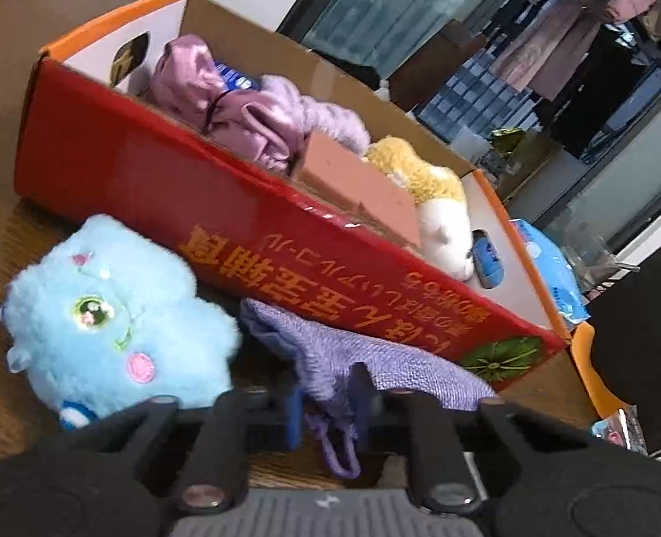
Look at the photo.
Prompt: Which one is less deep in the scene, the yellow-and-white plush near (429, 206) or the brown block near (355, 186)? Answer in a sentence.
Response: The brown block is nearer.

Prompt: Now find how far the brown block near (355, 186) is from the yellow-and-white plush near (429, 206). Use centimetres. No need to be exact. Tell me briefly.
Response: ~8cm

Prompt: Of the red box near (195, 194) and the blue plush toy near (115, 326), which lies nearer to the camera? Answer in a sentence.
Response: The blue plush toy is the nearer one.

